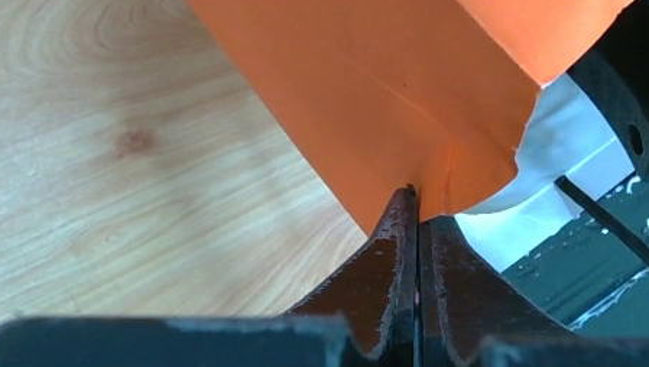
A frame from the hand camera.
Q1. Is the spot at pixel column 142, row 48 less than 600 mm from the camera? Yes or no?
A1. Yes

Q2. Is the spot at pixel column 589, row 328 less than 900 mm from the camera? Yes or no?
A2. Yes

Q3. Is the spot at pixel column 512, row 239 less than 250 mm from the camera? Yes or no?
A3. No

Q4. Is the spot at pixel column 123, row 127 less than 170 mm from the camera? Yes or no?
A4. No

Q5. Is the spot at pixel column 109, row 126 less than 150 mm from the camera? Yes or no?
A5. No

